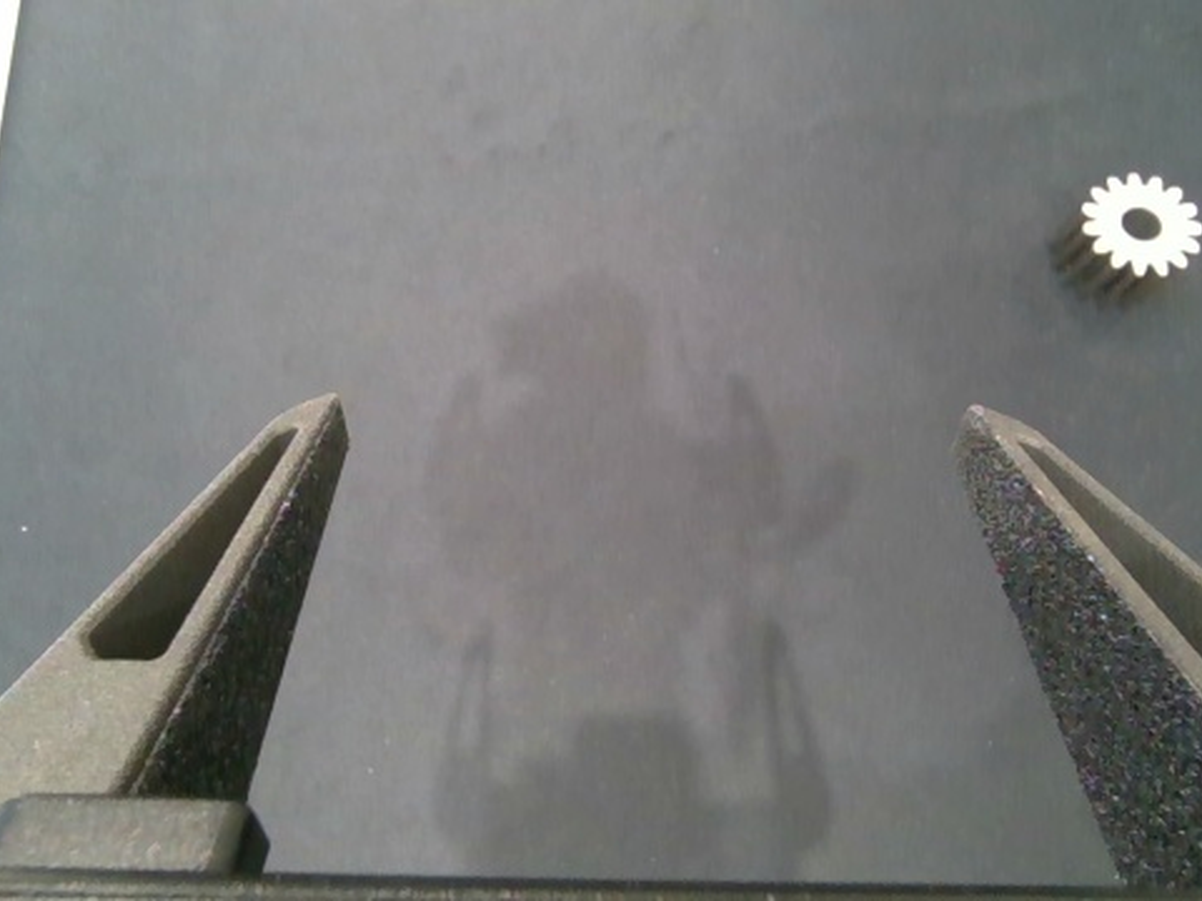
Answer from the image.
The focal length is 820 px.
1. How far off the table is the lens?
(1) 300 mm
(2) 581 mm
(1) 300 mm
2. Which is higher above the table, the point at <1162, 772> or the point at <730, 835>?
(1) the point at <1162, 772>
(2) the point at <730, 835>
(1) the point at <1162, 772>
